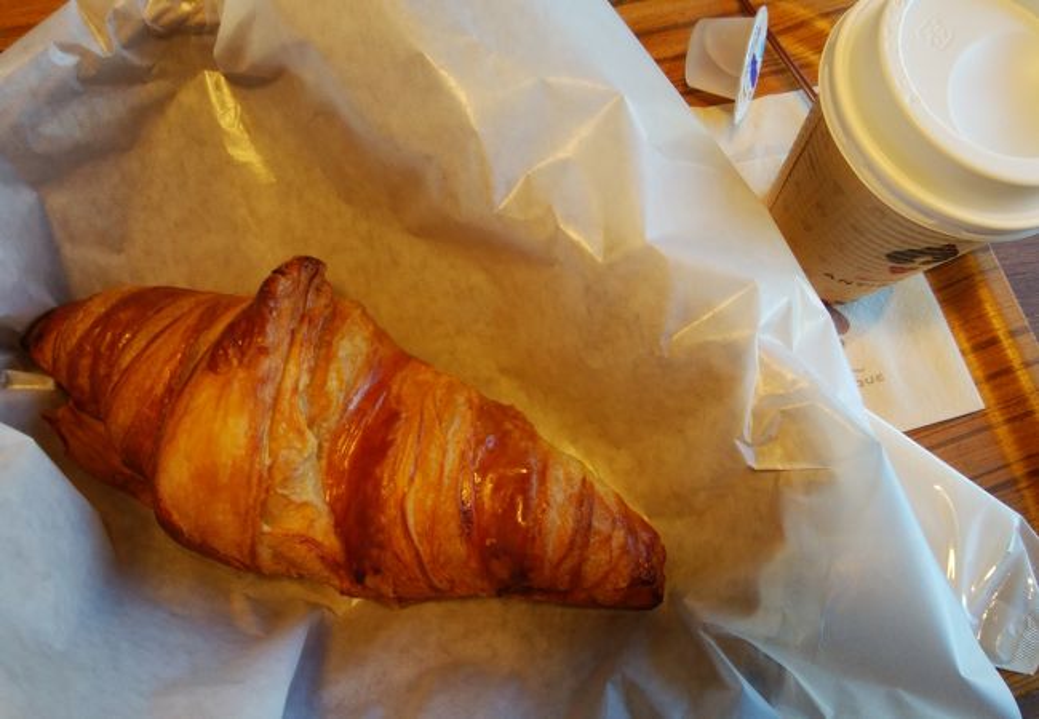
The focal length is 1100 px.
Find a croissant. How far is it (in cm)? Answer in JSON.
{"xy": [331, 449], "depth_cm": 27.0}
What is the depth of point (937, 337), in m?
0.33
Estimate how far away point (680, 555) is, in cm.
28.4
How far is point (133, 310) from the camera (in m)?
0.29
